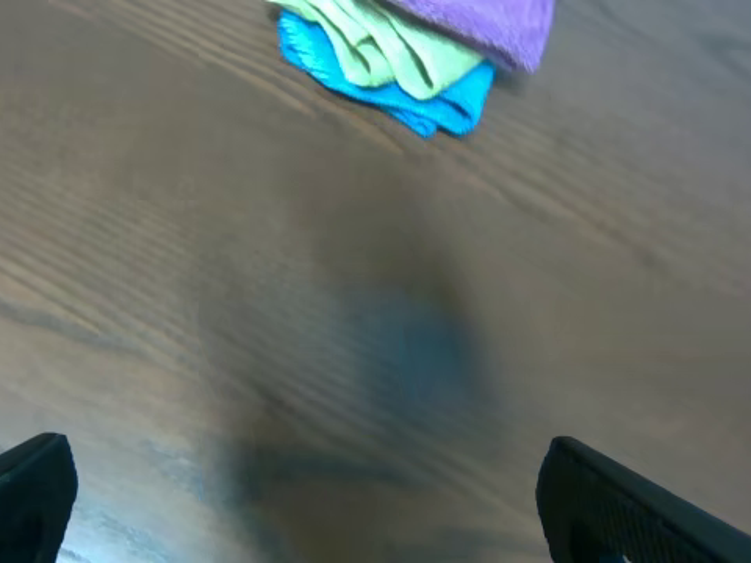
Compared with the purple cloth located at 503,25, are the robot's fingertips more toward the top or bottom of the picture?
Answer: Bottom
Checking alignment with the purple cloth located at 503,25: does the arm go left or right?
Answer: Right
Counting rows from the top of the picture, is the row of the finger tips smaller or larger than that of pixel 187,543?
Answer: Smaller
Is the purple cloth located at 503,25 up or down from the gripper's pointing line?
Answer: Up
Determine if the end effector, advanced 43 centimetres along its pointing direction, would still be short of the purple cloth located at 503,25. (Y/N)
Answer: N
